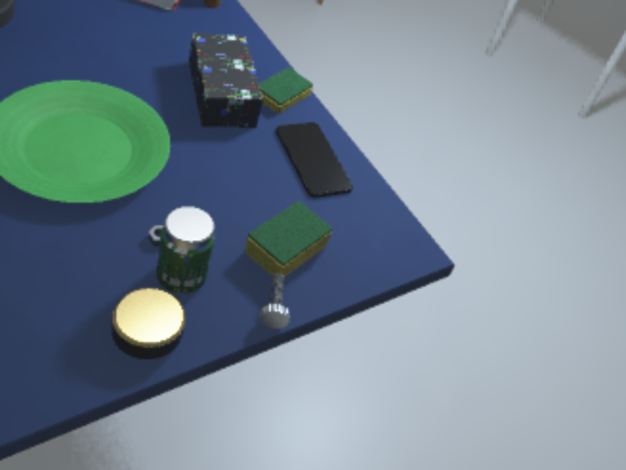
The direct distance between the bolt @ column 273, row 310 and the jar @ column 186, row 249 works out to 0.13 metres.
From the lens, the can @ column 147, row 323 is about 1.00 metres away.
The box @ column 224, row 81 and the can @ column 147, row 323 sit about 0.45 metres from each other.
